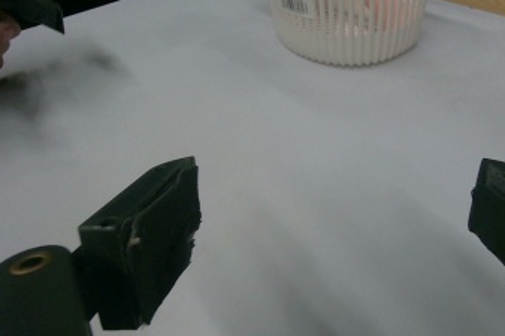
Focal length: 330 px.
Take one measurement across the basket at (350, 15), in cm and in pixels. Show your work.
Real span ≈ 13.2 cm
Edge pixels: (274, 22), (420, 22)
Apparent span = 420 − 274 = 146 px
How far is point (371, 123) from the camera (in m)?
0.239
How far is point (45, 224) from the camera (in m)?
0.204
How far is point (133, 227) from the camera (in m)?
0.062
